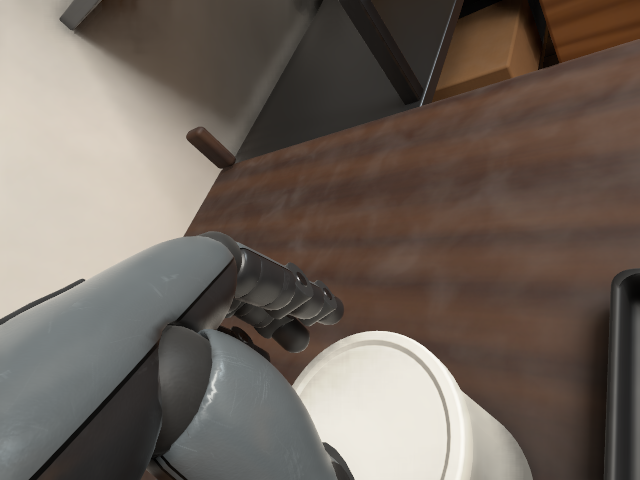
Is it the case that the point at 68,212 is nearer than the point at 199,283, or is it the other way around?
the point at 199,283

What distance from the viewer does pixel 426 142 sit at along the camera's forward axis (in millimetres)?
424

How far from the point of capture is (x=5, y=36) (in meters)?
0.72

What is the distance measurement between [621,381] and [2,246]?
2.724 ft

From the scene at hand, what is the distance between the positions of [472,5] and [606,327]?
177.1 cm

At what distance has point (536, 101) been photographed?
1.198 ft

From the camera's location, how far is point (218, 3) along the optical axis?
1.05m

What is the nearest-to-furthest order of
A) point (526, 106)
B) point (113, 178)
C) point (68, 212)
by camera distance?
point (526, 106) → point (68, 212) → point (113, 178)

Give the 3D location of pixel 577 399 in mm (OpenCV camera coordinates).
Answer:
(136, 84, 225)

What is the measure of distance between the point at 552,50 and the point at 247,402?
5.968 ft

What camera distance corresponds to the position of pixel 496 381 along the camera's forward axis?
0.26 meters

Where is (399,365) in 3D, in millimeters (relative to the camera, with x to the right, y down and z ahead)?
(35, 55, 187)

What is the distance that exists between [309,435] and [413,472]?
3.39 inches

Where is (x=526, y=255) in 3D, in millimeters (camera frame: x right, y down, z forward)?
(140, 10, 290)

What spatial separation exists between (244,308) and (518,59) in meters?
1.16

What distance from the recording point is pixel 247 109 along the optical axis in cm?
109.8

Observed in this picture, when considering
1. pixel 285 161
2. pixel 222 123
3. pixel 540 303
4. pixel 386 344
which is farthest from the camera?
pixel 222 123

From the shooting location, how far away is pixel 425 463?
157 mm

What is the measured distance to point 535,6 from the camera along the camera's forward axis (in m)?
1.41

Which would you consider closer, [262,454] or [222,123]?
[262,454]

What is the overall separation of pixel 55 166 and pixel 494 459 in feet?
2.72

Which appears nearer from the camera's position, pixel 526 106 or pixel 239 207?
pixel 526 106

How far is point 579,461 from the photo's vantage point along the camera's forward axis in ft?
0.69
